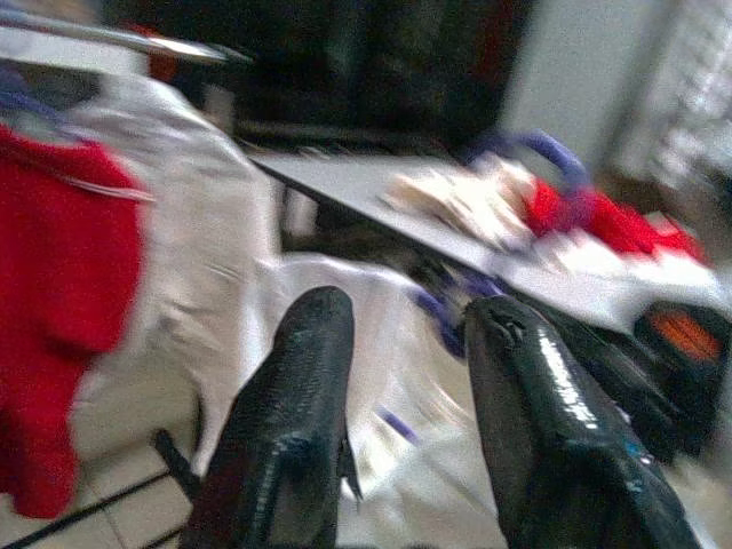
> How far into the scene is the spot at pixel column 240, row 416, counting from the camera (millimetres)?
64 millimetres.
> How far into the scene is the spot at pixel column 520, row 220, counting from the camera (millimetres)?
776 millimetres.
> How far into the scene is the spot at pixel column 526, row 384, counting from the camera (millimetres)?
68 millimetres.
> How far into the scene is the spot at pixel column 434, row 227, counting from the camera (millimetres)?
770 millimetres.
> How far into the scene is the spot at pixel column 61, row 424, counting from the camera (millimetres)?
672 millimetres.
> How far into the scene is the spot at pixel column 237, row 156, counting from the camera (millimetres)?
612 millimetres.
